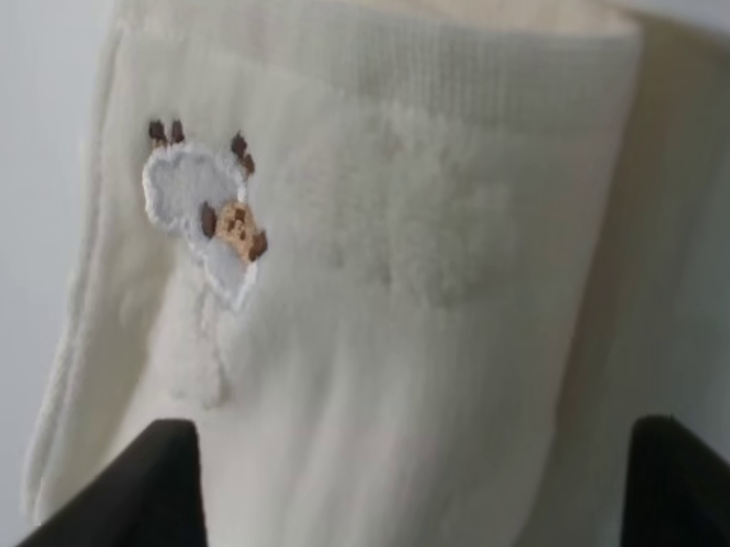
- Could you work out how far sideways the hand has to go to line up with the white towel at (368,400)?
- Left by 0.006 metres
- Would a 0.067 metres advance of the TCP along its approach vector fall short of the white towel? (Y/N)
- N
